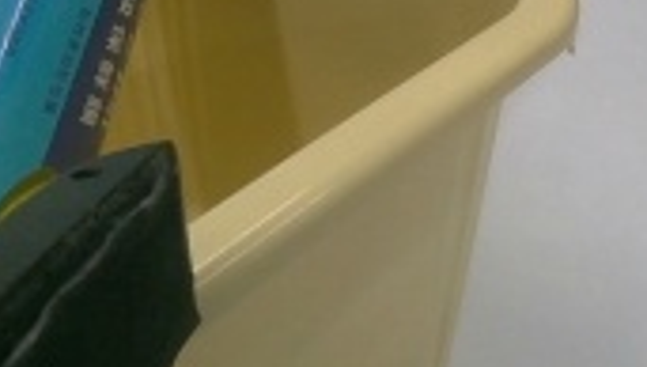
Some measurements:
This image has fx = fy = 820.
Which sits further from the lens, point <331, 9> or point <111, 361>?
=> point <331, 9>
Which sits further from the lens, point <209, 308> or point <300, 24>?
=> point <300, 24>
Which sits further from the lens, point <270, 138> or point <13, 43>?
=> point <270, 138>
How far does point <69, 5> lie from the point of view of this shot (centimeters)? Just the number.
=> 18.6
Using depth, how far is point <300, 24> from point <13, 43> (centimeters)? Just the number.
=> 7.7
